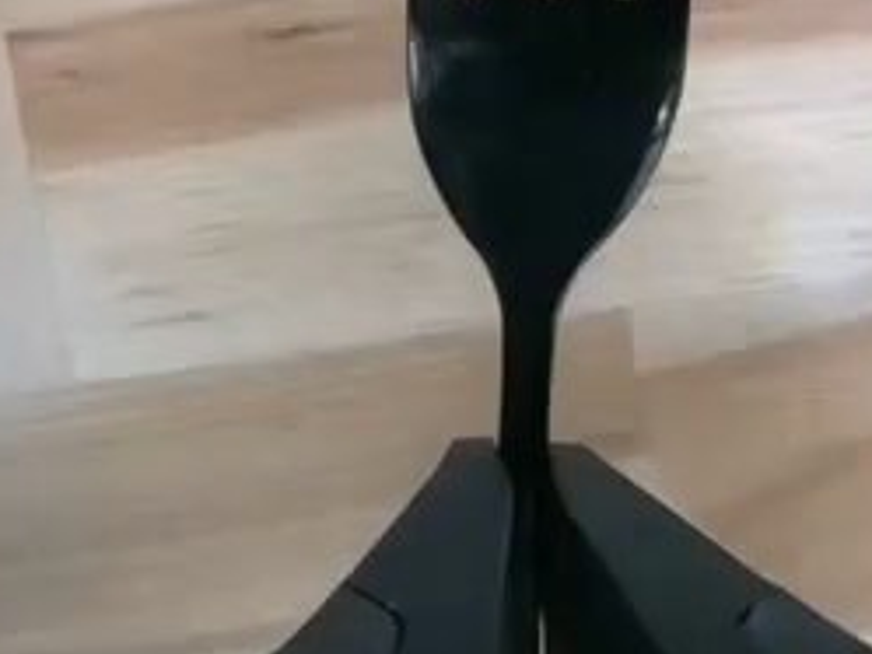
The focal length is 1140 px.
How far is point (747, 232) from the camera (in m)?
0.129
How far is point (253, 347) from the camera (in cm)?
13.7
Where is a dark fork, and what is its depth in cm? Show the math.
Location: (544, 71)
Edge pixels: (410, 61), (679, 74)
Size in the image = sqrt((679 - 410)**2 + (74 - 61)**2) = 269 px
Physical size ~ 2.4 cm
Depth = focal length * physical size / size in the image = 1140 * 2.4 / 269 = 10.2 cm
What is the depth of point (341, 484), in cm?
13.9
